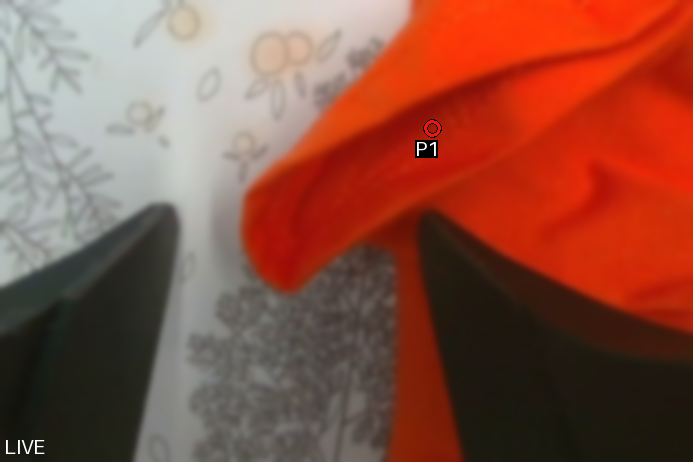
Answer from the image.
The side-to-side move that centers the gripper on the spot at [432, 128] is 3 centimetres to the right.
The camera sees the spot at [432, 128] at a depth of 12 centimetres.
